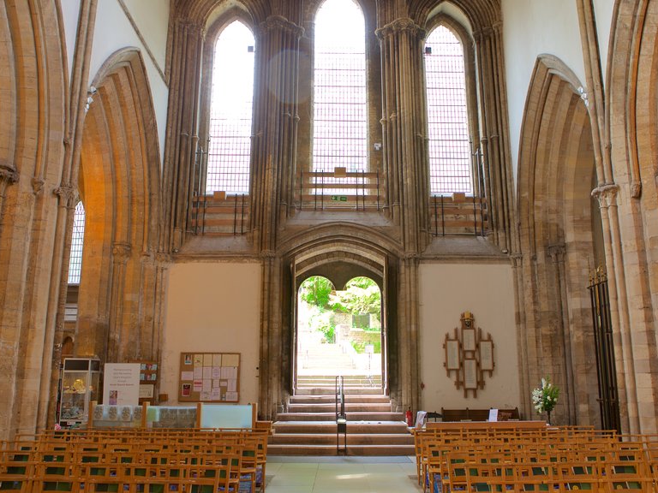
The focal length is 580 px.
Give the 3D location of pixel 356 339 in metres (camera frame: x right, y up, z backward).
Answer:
(1.47, -4.89, -30.75)

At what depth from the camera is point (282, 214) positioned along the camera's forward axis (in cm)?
1508

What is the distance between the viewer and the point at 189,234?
50.2 feet

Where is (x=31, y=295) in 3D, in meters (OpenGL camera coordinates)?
(-4.31, -0.71, -8.50)

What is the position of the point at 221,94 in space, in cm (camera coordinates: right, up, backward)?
(-318, 450, -1732)

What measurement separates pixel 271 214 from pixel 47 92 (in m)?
6.64

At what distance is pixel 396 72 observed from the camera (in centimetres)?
1604

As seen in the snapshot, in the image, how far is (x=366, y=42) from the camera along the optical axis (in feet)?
57.3

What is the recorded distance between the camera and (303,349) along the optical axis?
28.6 m

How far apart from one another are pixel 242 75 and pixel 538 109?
28.1ft

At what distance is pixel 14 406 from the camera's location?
8.12 m

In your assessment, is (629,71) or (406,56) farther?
(406,56)

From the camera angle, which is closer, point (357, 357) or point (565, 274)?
point (565, 274)

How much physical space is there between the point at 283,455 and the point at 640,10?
10.00 m

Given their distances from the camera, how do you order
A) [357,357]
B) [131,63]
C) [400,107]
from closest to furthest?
[131,63], [400,107], [357,357]

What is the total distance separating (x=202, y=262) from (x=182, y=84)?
4978 mm

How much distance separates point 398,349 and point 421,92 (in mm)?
7065

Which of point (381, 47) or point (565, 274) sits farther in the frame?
point (381, 47)

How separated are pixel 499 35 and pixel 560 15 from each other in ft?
14.8

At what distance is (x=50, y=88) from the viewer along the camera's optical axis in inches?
364

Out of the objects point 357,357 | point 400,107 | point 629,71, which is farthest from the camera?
point 357,357

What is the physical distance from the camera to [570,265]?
13.5 meters

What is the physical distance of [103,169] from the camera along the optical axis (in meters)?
14.1
